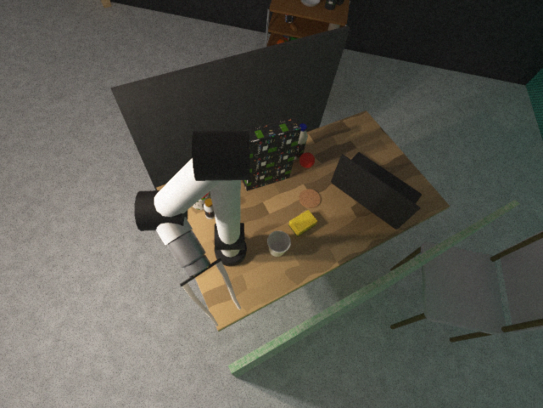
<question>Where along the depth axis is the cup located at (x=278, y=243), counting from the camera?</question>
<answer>3.9 feet.</answer>
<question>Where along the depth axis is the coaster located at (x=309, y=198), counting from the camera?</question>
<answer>4.3 feet.</answer>
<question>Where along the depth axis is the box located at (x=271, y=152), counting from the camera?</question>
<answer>3.7 feet.</answer>
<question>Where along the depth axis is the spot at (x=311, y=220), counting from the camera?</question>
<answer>4.0 feet.</answer>
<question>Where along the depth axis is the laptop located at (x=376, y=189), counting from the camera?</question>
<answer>3.9 feet.</answer>
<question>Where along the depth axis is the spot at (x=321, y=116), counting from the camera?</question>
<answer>6.5 feet.</answer>
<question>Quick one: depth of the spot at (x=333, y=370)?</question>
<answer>6.1 feet.</answer>
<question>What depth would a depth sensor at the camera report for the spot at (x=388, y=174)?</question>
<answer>4.6 feet.</answer>
